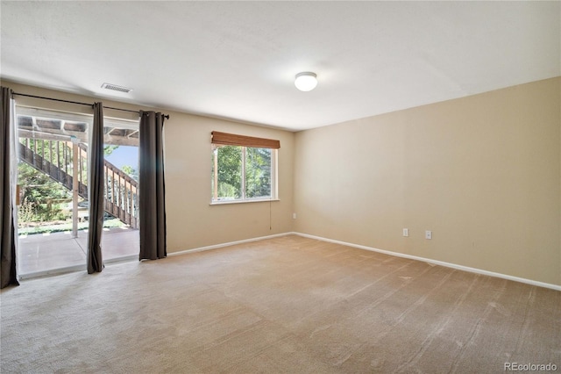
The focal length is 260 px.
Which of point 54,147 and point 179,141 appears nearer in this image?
point 54,147

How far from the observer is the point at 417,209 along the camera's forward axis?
411 centimetres

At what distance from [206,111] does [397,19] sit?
325 cm

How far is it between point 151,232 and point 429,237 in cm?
428

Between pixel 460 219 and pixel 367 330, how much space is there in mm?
2463

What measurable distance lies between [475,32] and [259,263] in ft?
11.6

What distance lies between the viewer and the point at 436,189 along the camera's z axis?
154 inches

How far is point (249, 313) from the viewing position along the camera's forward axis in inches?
95.4

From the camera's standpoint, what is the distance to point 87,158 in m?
3.75

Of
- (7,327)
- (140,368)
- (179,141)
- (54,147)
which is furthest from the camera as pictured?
(179,141)

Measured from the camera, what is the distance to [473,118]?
3533 millimetres

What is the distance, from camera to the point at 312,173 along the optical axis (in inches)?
227

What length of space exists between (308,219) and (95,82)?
439 cm

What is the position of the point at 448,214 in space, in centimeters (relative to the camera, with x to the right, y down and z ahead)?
(242, 40, 378)

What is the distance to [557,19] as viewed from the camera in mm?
1952

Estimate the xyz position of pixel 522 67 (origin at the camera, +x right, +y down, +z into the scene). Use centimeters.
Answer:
(252, -124, 271)

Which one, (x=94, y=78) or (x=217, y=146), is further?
(x=217, y=146)

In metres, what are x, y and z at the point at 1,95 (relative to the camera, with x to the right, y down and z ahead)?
(-3.20, -1.05, 3.00)

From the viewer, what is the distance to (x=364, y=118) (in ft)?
15.7

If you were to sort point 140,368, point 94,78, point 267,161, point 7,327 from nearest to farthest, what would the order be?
point 140,368 → point 7,327 → point 94,78 → point 267,161

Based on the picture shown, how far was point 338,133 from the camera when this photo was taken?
17.1 ft

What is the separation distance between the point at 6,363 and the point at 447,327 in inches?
129

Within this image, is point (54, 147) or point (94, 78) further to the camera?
point (54, 147)
